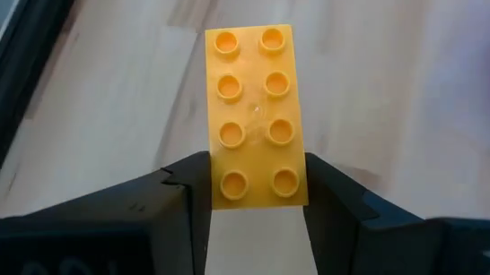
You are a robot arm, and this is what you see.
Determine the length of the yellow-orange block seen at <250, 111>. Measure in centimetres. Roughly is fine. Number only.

6

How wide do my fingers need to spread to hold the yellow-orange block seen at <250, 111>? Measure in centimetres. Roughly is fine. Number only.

3

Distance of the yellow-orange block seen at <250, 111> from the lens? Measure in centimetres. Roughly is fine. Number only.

10

